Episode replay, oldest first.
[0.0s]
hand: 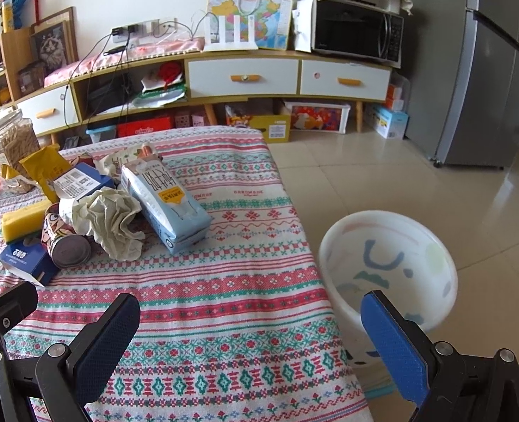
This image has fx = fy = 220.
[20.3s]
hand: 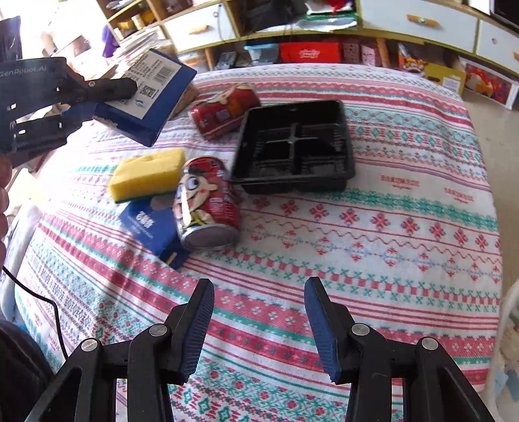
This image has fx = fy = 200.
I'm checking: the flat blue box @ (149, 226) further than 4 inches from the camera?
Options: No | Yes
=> Yes
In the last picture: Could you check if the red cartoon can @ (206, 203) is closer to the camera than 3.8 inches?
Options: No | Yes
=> No
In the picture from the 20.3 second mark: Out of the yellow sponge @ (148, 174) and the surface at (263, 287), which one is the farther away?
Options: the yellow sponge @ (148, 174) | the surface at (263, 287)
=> the yellow sponge @ (148, 174)
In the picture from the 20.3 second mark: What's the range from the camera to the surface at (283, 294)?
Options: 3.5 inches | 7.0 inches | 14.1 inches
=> 7.0 inches
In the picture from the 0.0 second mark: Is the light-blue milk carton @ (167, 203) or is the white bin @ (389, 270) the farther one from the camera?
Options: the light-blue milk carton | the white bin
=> the white bin
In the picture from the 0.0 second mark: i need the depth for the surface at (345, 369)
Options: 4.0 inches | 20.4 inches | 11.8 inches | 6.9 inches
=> 6.9 inches
